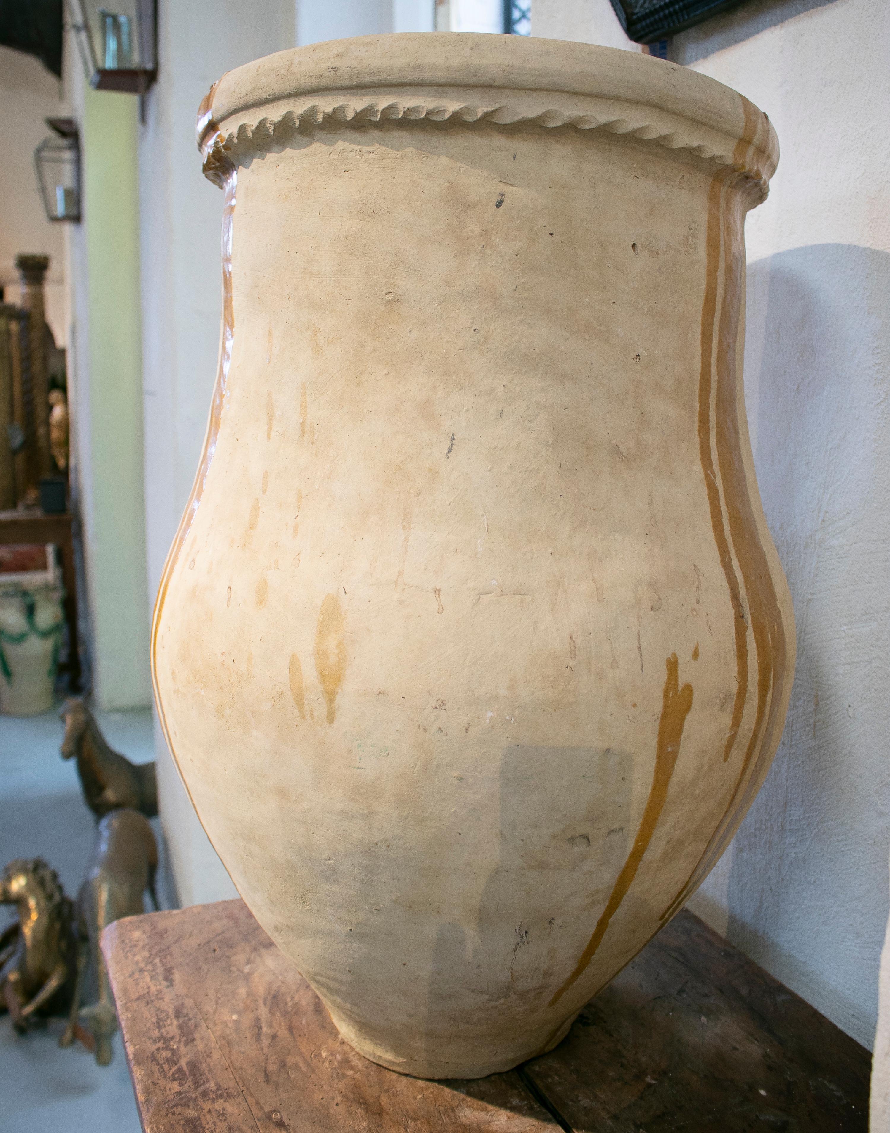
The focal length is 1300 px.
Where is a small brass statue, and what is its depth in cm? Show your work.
Position in the image: (105, 907)
Endpoints: (96, 1061), (128, 811)
Apparent size = sqrt((128 - 96)**2 + (1061 - 811)**2) = 252 px
True size ~ 50.0 cm
Distance from the camera = focal length * true size / apparent size = 1300 * 50.0 / 252 = 257.9 cm
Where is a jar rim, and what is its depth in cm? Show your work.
Position in the image: (481, 95)
Endpoints: (214, 86), (767, 118)
Apparent size = sqrt((767 - 214)**2 + (118 - 86)**2) = 554 px
True size ~ 47.2 cm
Distance from the camera = focal length * true size / apparent size = 1300 * 47.2 / 554 = 110.8 cm
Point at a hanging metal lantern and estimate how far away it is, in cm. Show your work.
Position in the image: (60, 170)
Endpoints: (59, 118), (61, 219)
Apparent size = sqrt((61 - 59)**2 + (219 - 118)**2) = 101 px
True size ~ 34.8 cm
Distance from the camera = focal length * true size / apparent size = 1300 * 34.8 / 101 = 447.9 cm
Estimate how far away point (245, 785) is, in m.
1.17
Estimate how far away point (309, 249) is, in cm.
115.4
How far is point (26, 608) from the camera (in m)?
4.14
